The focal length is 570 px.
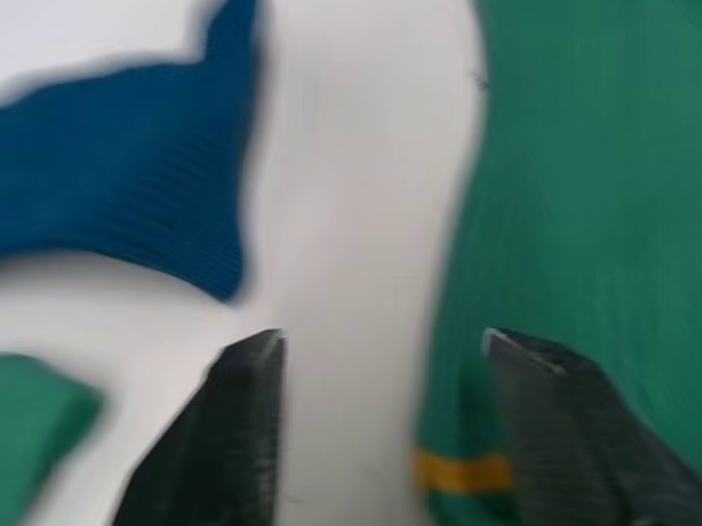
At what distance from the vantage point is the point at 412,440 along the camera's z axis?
0.380 feet

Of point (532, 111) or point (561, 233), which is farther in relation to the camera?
point (532, 111)

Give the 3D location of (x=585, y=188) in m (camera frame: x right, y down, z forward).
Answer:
(0.052, -0.017, 0.131)

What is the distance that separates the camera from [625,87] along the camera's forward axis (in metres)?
0.148

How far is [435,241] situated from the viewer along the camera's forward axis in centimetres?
14.2

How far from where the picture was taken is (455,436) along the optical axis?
0.112 meters

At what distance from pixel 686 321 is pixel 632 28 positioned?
0.285 feet

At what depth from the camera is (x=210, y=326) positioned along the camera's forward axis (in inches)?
5.57

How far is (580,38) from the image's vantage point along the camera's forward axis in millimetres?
159

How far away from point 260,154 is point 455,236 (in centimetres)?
6.4

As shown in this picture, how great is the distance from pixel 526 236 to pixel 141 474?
94 mm

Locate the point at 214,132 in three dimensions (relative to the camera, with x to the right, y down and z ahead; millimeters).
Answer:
(-36, -34, 153)

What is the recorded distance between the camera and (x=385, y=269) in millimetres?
141

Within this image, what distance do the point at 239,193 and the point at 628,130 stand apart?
9.8cm

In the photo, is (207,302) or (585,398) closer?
(585,398)

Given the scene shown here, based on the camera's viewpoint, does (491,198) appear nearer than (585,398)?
No

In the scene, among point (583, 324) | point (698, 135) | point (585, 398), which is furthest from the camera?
point (698, 135)

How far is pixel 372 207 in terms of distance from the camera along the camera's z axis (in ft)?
0.498

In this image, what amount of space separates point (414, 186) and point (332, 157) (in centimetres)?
2.6

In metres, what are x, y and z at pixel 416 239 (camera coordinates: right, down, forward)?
(0.016, -0.006, 0.144)

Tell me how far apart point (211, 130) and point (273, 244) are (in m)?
0.035

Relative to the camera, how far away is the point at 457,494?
0.348 feet

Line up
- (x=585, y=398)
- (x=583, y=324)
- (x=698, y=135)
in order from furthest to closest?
(x=698, y=135), (x=583, y=324), (x=585, y=398)
